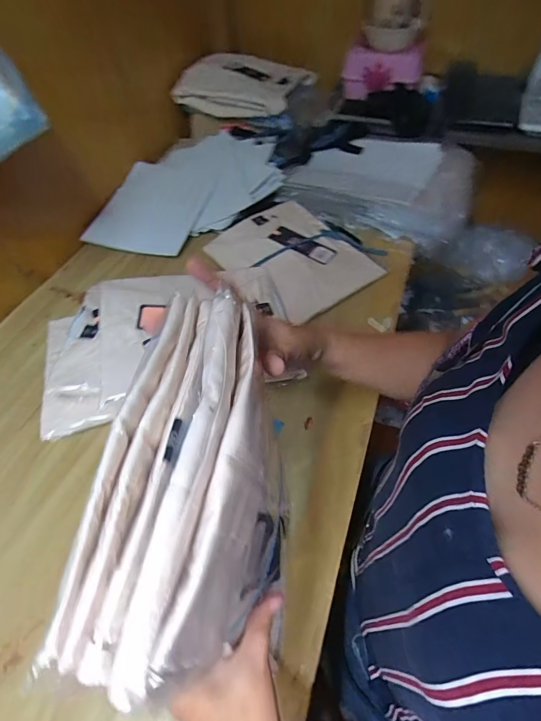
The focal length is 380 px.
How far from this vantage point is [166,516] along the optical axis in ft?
0.58

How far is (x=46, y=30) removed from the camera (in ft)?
1.86

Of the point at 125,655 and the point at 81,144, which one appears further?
the point at 81,144

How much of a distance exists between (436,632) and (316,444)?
279 mm

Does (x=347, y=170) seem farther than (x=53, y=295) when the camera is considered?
Yes

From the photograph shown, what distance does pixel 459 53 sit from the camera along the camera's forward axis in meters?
0.85

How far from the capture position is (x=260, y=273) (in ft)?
2.00

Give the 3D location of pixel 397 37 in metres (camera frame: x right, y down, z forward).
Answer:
(0.276, -0.702, 0.825)

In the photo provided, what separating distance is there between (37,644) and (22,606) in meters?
0.04

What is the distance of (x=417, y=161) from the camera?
763 millimetres

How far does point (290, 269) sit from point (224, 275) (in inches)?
4.37

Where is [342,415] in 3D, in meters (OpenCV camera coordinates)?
(0.094, 0.072, 0.495)

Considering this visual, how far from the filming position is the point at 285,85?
85.3cm

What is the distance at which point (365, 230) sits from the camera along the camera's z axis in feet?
2.34

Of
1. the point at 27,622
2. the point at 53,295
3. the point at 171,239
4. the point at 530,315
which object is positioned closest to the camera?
the point at 530,315

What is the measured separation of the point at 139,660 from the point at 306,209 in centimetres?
72.1

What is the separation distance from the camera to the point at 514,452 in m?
0.20

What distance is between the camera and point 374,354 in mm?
378

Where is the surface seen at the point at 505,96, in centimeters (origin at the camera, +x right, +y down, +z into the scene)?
(50.4, -56.7, 81.4)

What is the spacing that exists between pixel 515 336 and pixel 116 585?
0.26 metres

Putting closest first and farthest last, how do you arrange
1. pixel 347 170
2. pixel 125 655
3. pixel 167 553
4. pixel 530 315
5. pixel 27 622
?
pixel 125 655 < pixel 167 553 < pixel 530 315 < pixel 27 622 < pixel 347 170

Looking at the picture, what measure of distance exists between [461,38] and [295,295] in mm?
768

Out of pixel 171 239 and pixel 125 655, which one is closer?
pixel 125 655
